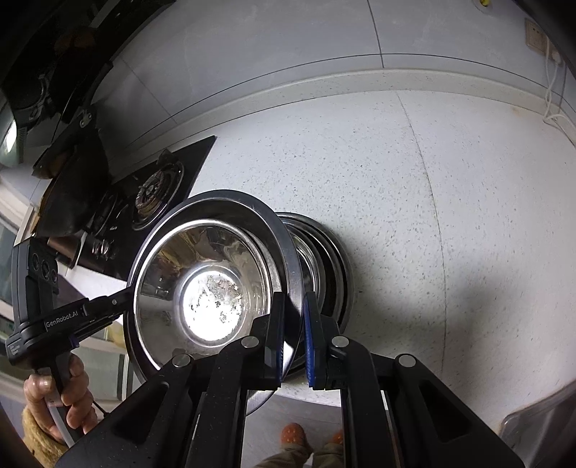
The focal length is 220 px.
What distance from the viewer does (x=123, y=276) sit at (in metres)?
0.388

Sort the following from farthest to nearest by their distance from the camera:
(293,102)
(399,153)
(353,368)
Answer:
1. (293,102)
2. (399,153)
3. (353,368)

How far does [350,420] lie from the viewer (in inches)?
1.69

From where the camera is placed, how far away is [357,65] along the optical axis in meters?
0.359

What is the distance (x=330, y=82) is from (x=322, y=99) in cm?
4.7

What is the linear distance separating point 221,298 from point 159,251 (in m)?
0.076

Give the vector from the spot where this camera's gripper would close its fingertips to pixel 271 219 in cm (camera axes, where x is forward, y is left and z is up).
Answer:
(1.0, 1.3, 5.1)

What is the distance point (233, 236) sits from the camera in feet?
0.541

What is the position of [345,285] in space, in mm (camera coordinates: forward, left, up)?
(203, -52, -41)

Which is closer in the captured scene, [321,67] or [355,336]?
[355,336]

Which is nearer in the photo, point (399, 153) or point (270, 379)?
point (270, 379)

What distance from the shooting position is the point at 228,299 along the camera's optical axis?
171 millimetres

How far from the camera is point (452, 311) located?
16.8 centimetres

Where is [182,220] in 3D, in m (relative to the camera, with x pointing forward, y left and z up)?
(0.180, 0.097, 0.020)

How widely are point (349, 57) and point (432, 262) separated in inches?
18.09

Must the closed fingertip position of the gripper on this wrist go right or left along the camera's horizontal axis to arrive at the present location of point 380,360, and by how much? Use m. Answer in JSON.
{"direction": "right", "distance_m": 0.033}

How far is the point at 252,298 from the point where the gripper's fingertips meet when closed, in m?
0.044

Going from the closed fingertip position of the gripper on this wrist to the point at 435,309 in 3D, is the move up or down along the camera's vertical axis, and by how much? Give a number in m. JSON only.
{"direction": "down", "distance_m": 0.031}

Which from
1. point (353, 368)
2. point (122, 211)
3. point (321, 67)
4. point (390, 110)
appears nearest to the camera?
point (353, 368)

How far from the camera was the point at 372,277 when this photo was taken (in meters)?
0.218

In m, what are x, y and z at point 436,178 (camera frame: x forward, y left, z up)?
(0.237, -0.195, 0.084)

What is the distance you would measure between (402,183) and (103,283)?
69.8 cm

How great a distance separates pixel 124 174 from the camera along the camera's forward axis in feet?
2.461

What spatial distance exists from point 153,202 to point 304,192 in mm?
362

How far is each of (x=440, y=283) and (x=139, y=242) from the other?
0.546m

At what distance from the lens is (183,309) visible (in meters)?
0.179

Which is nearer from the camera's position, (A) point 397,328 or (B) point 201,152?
(A) point 397,328
